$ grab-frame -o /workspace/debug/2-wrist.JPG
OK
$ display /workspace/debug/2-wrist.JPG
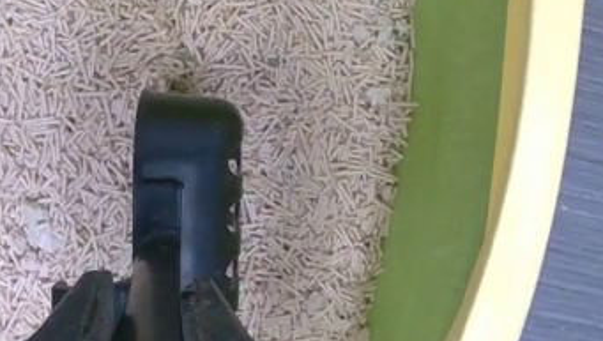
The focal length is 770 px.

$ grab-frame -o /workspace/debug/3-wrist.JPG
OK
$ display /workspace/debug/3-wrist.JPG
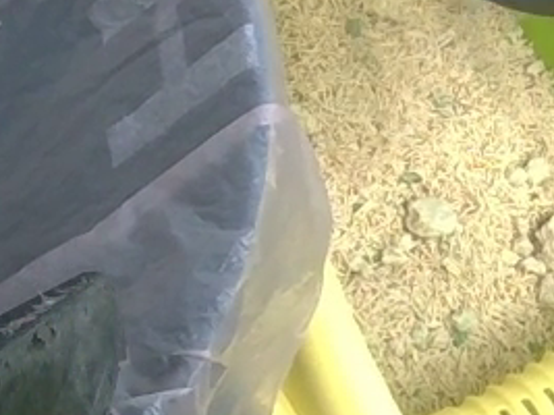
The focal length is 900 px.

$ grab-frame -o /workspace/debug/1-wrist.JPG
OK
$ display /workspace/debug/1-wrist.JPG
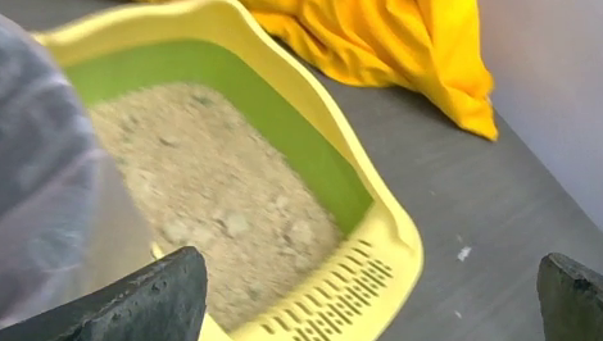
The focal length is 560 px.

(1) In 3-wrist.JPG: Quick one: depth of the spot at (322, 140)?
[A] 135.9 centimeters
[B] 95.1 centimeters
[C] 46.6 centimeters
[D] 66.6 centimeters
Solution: C
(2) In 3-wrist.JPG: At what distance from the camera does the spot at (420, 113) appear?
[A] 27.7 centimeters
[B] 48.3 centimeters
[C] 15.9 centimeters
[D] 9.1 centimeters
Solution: B
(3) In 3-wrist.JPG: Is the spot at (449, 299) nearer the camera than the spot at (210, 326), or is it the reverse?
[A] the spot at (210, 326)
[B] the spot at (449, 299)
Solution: A
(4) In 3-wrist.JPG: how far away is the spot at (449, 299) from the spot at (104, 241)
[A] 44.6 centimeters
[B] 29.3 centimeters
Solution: B
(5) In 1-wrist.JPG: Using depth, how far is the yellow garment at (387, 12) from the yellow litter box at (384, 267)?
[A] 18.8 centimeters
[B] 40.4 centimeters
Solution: B
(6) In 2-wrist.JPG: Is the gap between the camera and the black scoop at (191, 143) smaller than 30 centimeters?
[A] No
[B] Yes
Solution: B
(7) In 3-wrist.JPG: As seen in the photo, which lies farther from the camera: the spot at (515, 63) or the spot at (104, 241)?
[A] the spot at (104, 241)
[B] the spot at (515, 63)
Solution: B
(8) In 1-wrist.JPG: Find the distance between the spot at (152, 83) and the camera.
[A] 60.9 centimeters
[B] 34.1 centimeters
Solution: A
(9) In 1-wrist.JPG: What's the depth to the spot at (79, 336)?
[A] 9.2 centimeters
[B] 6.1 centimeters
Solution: A
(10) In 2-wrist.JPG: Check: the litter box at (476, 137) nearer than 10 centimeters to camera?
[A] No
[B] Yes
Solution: A
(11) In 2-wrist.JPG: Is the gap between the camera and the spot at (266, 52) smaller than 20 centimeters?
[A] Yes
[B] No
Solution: B
